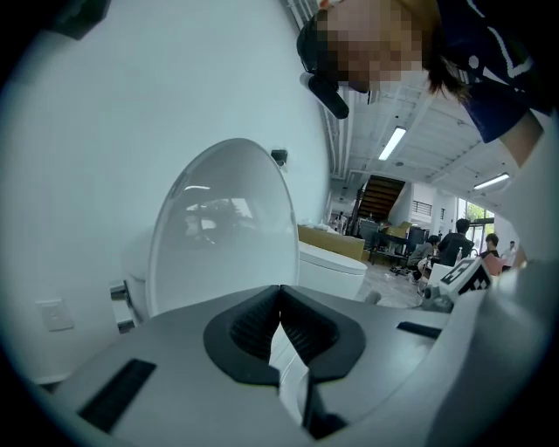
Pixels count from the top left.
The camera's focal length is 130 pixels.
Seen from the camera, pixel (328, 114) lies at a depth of 1888 millimeters.
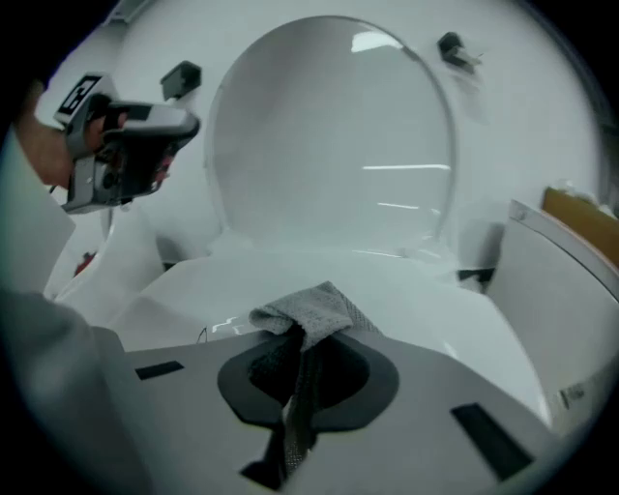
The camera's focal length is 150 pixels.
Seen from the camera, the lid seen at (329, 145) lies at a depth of 164 millimeters.
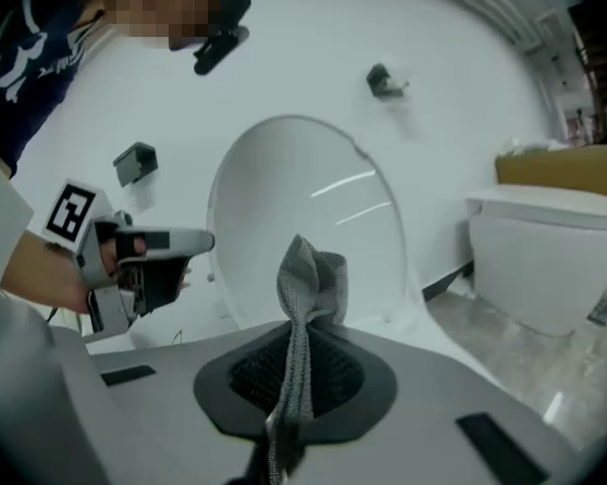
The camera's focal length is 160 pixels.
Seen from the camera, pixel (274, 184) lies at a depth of 311 millimeters.
